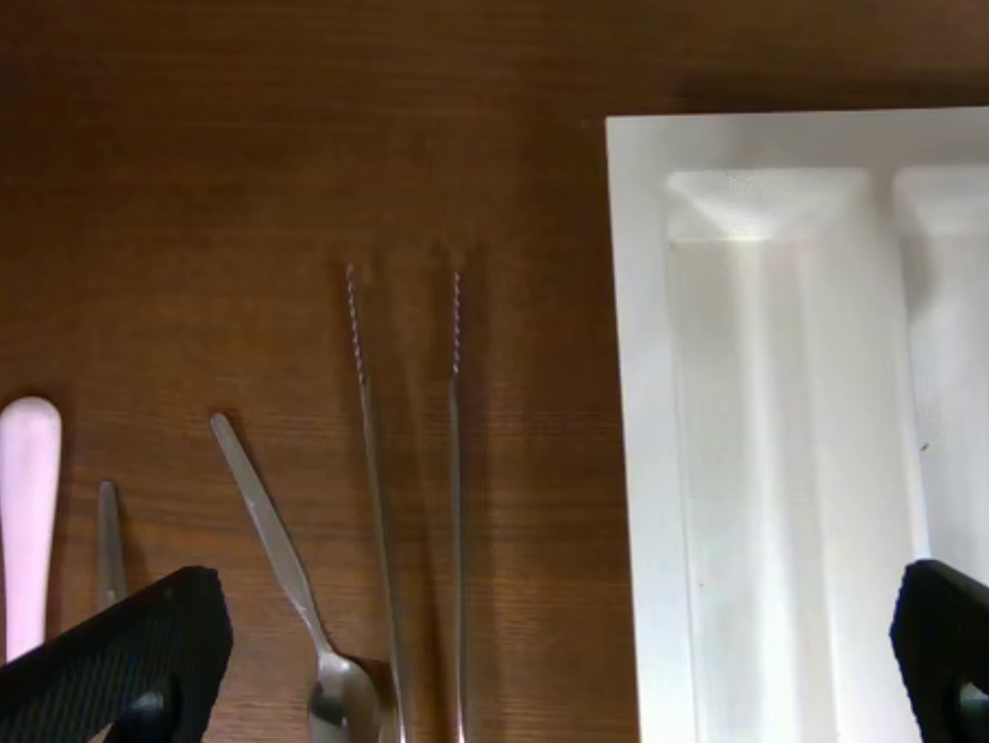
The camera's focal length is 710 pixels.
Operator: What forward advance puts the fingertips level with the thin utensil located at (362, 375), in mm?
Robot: 170 millimetres.
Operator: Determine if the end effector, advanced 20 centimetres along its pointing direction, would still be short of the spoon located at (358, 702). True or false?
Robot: False.
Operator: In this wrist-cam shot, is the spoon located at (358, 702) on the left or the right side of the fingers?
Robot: Left.
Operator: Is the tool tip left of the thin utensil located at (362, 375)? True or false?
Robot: False.
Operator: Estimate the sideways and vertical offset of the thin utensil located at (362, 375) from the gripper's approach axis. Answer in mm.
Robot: Left 78 millimetres, down 56 millimetres.
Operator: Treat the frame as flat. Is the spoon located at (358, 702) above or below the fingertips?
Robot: Below.
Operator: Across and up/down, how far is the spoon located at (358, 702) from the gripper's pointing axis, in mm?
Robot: Left 75 millimetres, down 155 millimetres.
